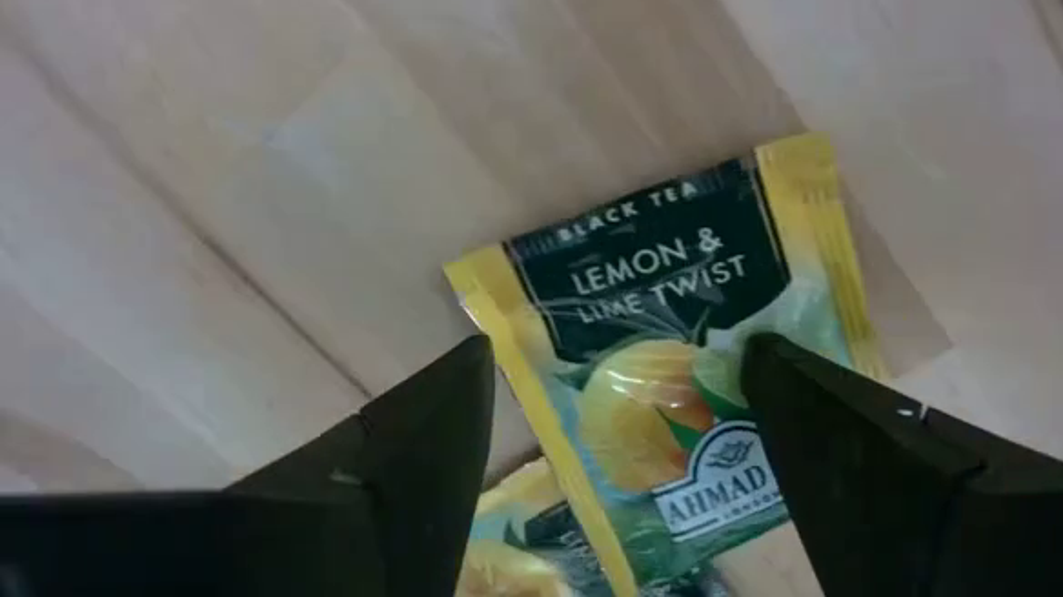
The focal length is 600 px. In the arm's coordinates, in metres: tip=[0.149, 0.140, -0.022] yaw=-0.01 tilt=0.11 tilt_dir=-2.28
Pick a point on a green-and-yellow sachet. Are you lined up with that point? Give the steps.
Green-and-yellow sachet: pixel (683, 388)
Spot straight below the gripper: (638, 368)
Error right in the image ≈ 0.008 m
Error up in the image ≈ -0.003 m
Image right, in the arm's axes = (cos(yaw), sin(yaw)) = (cos(-0.01), sin(-0.01)) = (1.000, -0.010)
Image up, in the arm's axes = (-sin(yaw), cos(yaw)) = (0.010, 1.000)
Move = error right * image right + error up * image up = 0.008 * (1.000, -0.010) + (-0.003) * (0.010, 1.000) = (0.008, -0.003) m
Goal = tip + move = (0.149, 0.140) + (0.008, -0.003) = (0.157, 0.137) m
Distance to move = sqrt(0.008^2 + (-0.003)^2) = 0.009 m
Lined up (within 0.02 m)? 0.009 < 0.02, so yes
